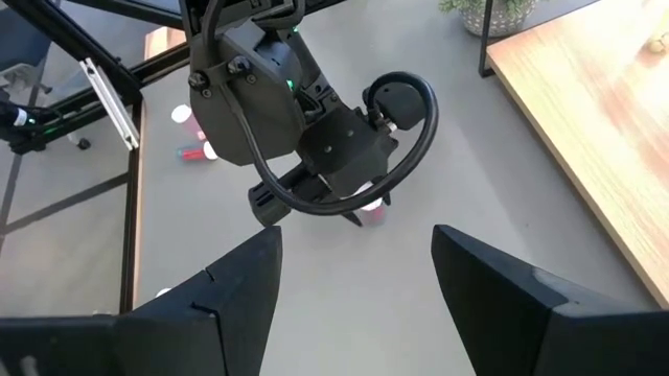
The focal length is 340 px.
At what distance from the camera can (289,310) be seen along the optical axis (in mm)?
374

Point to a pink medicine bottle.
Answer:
[368,213]

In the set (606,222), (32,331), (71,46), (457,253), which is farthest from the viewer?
(71,46)

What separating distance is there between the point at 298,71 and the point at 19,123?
0.683 metres

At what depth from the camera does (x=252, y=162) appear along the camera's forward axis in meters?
0.215

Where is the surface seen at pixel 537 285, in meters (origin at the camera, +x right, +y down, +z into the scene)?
(0.042, 0.020, 0.068)

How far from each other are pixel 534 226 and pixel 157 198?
0.492m

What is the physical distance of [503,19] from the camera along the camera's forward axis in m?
0.406

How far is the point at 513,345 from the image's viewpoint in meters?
0.070

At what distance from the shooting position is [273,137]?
0.674 feet

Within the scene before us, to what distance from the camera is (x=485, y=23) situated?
0.364 metres

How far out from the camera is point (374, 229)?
38.6 centimetres

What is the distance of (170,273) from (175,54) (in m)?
0.405

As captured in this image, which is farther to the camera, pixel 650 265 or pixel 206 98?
pixel 650 265

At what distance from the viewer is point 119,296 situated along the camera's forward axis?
19.00 inches

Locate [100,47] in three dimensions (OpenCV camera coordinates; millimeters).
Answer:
(-377, -229, 546)

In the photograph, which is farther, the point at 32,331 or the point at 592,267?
the point at 592,267

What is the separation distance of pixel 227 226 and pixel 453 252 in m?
0.392
